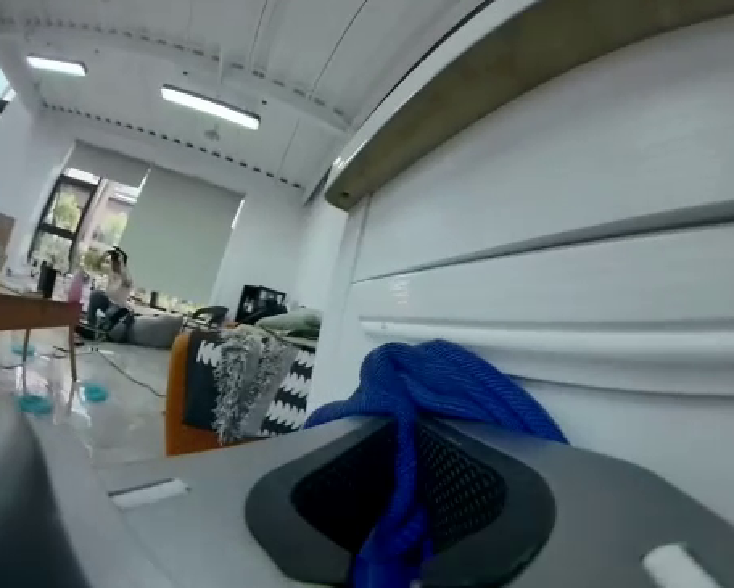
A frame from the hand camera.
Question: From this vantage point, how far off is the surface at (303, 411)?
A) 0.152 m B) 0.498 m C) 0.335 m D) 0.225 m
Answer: B)

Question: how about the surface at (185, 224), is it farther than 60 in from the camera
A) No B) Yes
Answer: B)

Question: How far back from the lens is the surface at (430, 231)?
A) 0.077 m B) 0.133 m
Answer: B)

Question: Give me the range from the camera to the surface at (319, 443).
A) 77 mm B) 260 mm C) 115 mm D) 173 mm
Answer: A)

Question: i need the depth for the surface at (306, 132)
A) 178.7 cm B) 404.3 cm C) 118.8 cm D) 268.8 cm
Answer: D)

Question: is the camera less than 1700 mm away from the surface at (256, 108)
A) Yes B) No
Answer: B)

